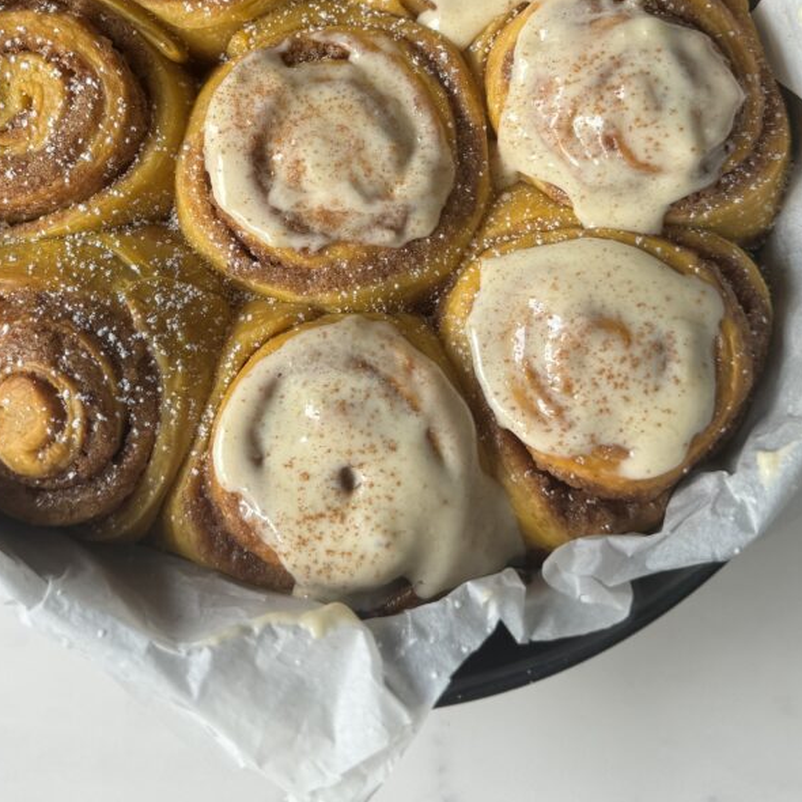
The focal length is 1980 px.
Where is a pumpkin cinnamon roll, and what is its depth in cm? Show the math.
Pixel: (339, 464)
Edge pixels: (210, 403), (519, 548)
Apparent size = sqrt((519 - 210)^2 + (548 - 403)^2) = 341 px
True size ≈ 7.9 cm
Distance = focal length * true size / apparent size = 1980 * 7.9 / 341 = 45.9 cm
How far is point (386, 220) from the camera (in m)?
0.47
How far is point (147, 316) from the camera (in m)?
0.47
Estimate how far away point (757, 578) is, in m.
0.52
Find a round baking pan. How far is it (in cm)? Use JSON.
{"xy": [495, 651], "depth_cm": 45.8}
